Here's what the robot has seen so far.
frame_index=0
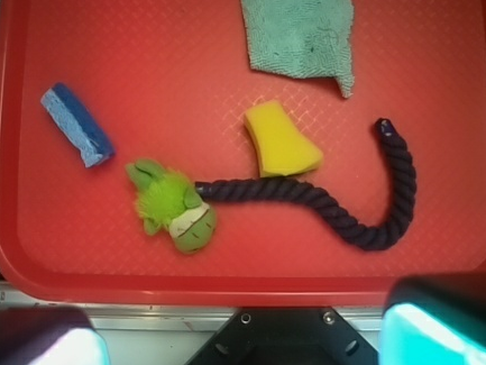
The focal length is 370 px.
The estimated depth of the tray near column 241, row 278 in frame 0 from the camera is 26.5 centimetres.
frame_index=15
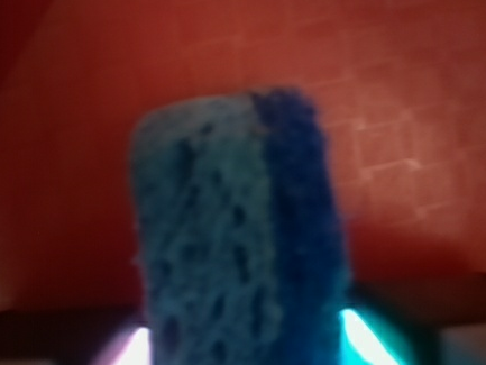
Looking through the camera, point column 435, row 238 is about 6.2 centimetres away.
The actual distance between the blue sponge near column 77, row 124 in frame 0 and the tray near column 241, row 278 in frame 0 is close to 15.7 centimetres.
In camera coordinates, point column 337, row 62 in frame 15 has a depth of 5.9 centimetres.
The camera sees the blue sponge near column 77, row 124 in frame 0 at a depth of 25.2 centimetres.
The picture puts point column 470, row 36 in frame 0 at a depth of 28.2 centimetres.
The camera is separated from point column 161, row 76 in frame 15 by 5.9 centimetres.
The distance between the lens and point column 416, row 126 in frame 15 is 6.0 centimetres.
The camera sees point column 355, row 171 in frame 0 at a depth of 27.2 centimetres.
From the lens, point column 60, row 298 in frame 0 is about 25.7 centimetres away.
